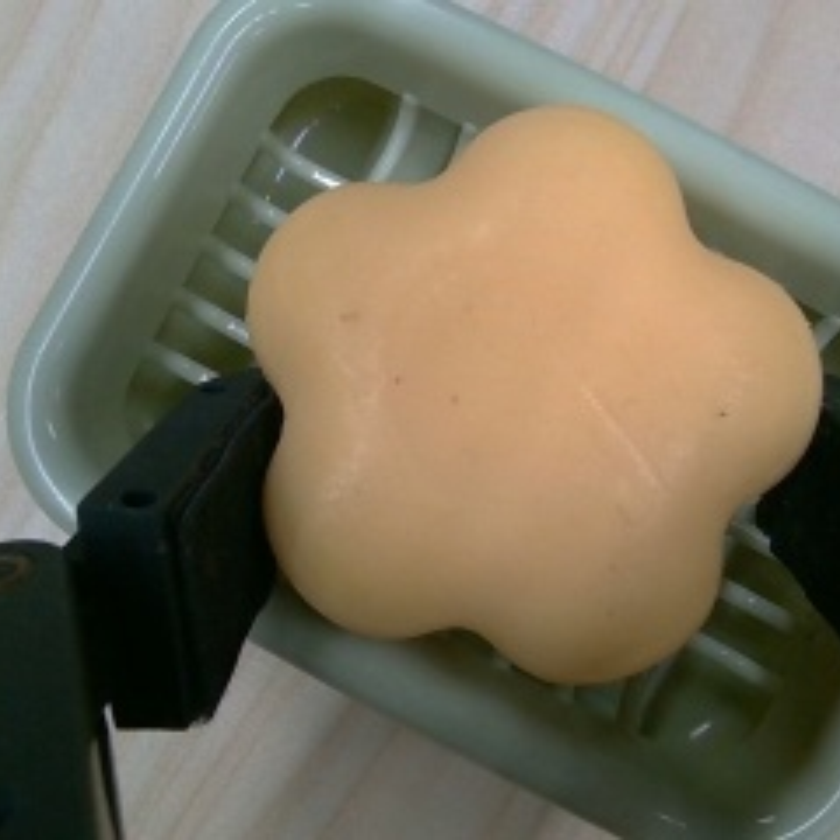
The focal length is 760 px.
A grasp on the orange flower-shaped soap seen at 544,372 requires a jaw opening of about 6 centimetres.
